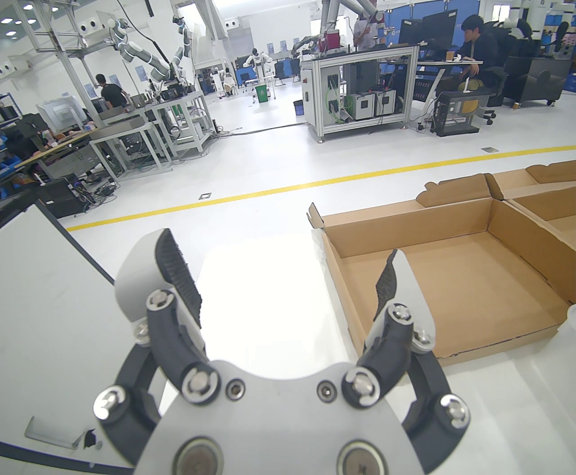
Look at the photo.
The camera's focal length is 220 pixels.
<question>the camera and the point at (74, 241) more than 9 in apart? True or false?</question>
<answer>true</answer>
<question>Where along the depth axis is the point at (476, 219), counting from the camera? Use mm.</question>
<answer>about 376 mm</answer>
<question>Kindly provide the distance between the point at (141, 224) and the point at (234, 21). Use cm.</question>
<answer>about 665.5 cm</answer>
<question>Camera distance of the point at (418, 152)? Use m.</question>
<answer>about 2.231 m</answer>
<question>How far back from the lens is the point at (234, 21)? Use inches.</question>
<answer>about 214.4 in</answer>
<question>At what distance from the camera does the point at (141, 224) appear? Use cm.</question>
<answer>about 209.3 cm</answer>
